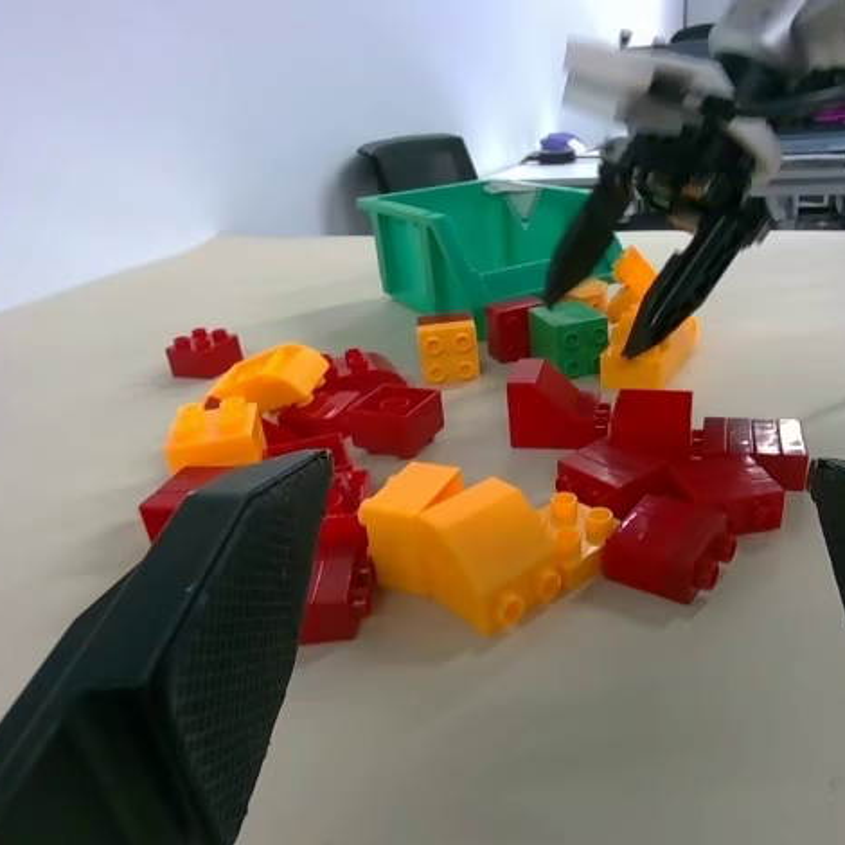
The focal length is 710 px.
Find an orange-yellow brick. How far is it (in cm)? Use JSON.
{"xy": [223, 435], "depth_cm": 28.1}
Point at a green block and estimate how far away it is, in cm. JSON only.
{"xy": [570, 331], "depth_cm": 37.1}
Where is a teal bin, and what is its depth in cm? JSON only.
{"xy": [443, 252], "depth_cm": 42.6}
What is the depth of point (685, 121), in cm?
30.1
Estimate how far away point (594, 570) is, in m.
0.23
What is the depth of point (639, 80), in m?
0.29
